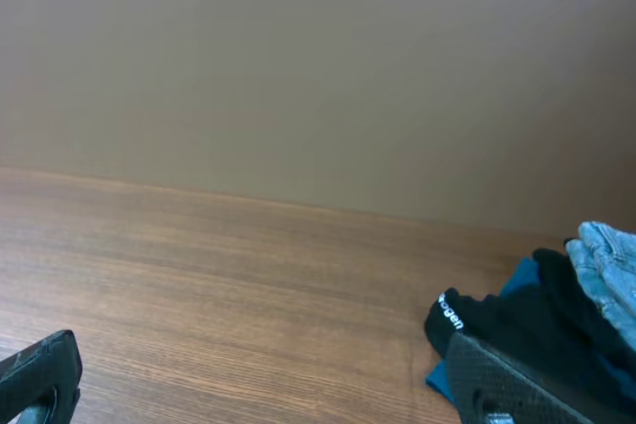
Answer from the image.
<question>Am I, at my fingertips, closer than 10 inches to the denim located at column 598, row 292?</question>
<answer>no</answer>
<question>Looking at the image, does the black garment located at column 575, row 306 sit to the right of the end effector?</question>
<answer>yes</answer>
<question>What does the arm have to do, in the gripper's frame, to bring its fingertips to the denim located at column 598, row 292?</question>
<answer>right 12.3 inches, then down 5.9 inches, then forward 9.0 inches</answer>
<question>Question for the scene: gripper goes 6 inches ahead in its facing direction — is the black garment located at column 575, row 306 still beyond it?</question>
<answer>yes</answer>
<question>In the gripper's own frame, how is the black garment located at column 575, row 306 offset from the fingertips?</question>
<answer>right 11.6 inches, then down 6.6 inches, then forward 8.9 inches</answer>
